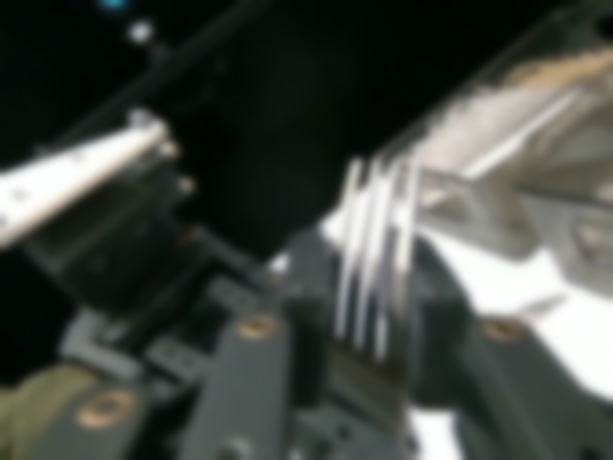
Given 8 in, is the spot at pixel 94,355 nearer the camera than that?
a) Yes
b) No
a
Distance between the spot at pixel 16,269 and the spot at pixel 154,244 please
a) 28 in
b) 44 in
b
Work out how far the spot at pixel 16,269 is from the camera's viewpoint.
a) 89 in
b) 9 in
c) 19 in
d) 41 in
d
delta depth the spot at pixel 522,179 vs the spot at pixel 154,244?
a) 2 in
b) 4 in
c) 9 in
b
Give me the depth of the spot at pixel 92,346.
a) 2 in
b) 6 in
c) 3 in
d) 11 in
b
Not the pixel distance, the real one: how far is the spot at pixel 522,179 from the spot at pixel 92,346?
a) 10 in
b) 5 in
a
